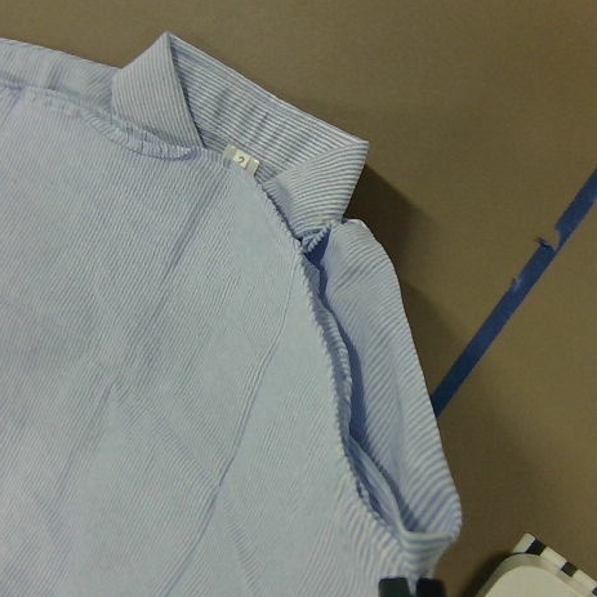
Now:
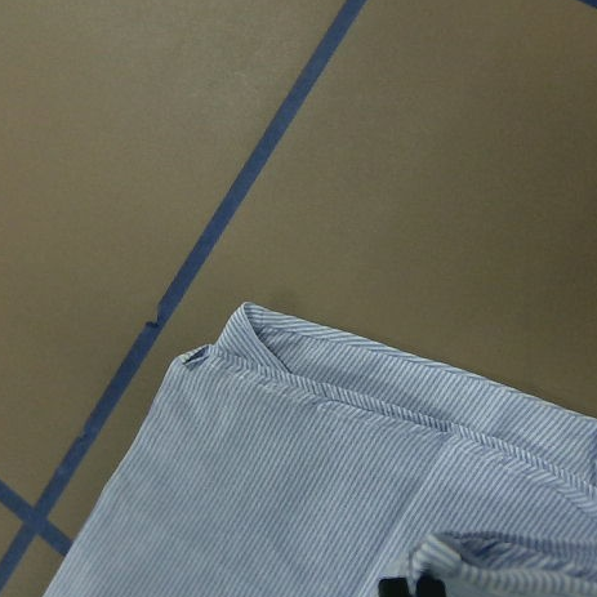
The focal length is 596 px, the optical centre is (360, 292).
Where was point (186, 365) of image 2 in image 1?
out of view
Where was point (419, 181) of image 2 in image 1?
out of view
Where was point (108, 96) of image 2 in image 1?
out of view
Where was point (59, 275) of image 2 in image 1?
out of view
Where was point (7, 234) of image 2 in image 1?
out of view
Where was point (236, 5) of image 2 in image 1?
out of view
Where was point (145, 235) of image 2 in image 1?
out of view
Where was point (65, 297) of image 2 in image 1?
out of view
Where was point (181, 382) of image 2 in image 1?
out of view
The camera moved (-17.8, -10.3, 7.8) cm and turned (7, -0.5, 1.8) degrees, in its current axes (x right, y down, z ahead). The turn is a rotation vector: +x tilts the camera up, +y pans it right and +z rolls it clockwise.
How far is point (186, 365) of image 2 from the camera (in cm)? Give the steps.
Same point in image 1: out of view, so can't triangulate
Depth by eye ≈ 30.3 cm
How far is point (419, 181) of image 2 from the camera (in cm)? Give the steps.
Same point in image 1: out of view, so can't triangulate
Depth by eye ≈ 30.5 cm
